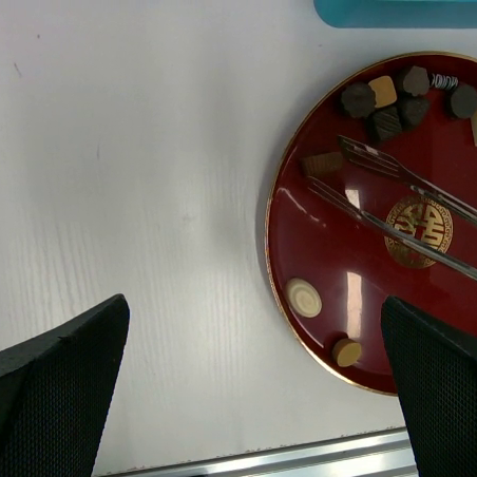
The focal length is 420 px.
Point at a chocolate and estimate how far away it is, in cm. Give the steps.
Pixel: (358, 99)
Edge pixels: (358, 82), (358, 117)
Size in the image = 117 - 82 = 35 px
Real size: about 2.8 cm
Depth = focal length * real size / size in the image = 420 * 2.8 / 35 = 33.6 cm
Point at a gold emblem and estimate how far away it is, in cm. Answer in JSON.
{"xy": [416, 215], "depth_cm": 38.0}
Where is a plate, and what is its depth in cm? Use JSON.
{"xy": [316, 245], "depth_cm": 36.4}
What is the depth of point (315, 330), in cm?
37.3
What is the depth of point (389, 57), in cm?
35.9
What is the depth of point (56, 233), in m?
0.323
